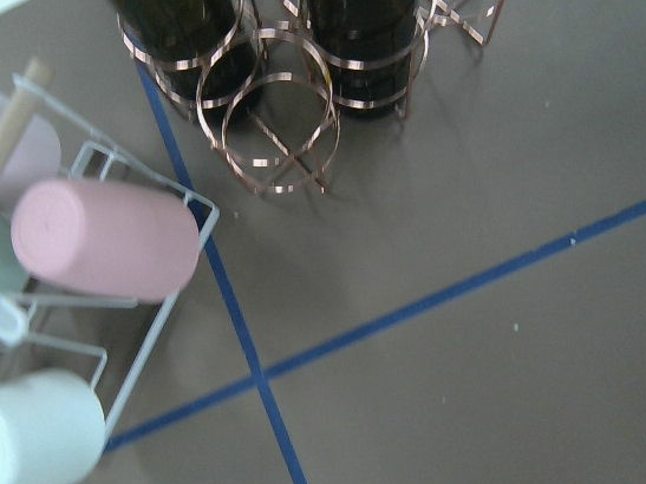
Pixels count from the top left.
Depth reading at point (x=156, y=286)? Reply in plain English. The depth is 36.3 centimetres.
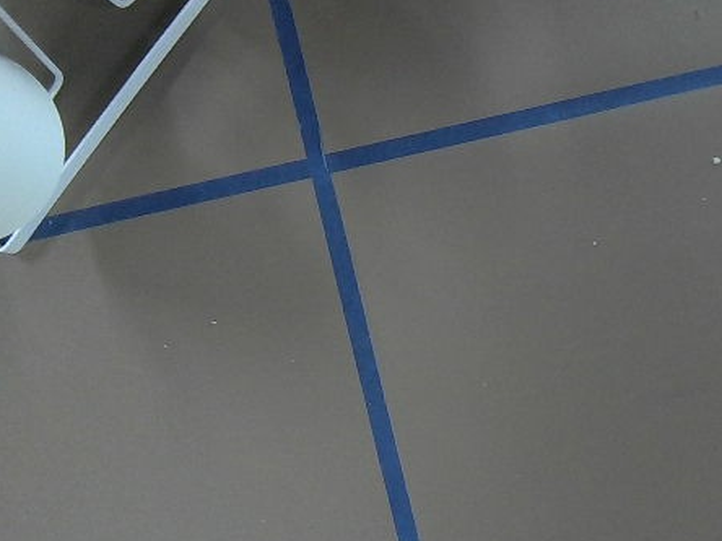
Depth reading at point (x=327, y=514)? Reply in plain English. The depth is 36.8 centimetres.
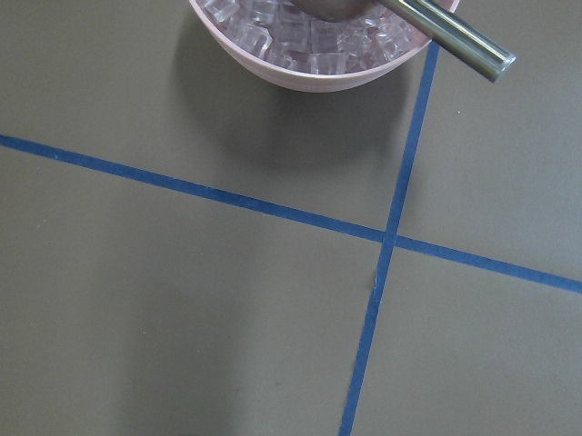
Depth reading at point (x=340, y=176)? Reply in plain English. The depth is 36.2 centimetres.
